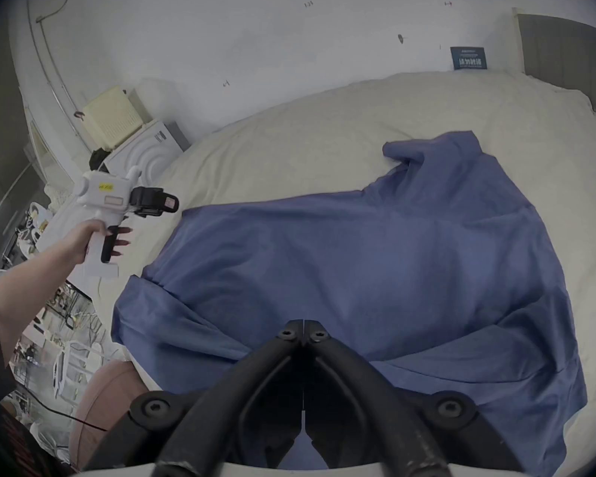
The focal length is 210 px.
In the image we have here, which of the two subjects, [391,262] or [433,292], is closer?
[433,292]

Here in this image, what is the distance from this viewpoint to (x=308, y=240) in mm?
255

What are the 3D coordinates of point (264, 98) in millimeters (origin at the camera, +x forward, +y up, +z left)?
(1024, 788, 195)

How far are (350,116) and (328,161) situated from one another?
0.712 ft

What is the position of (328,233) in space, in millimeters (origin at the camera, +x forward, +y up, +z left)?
(250, 6, -36)

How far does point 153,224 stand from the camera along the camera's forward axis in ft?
1.84

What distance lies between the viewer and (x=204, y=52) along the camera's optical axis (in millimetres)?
836

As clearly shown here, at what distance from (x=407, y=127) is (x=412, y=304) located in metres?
0.34

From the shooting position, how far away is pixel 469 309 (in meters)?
0.14

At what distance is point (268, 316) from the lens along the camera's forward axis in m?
0.21

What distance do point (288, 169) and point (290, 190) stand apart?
0.07 metres

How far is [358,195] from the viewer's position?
273mm

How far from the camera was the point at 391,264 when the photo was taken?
0.631 ft

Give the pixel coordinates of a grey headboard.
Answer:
(583, 57)

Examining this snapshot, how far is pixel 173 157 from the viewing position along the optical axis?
51.88 inches

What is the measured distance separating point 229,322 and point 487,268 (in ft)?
0.89

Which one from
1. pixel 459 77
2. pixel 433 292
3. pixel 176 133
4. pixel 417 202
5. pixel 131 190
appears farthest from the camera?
pixel 176 133

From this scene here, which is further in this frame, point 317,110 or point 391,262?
point 317,110

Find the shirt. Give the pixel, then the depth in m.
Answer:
(369, 253), 0.210 m
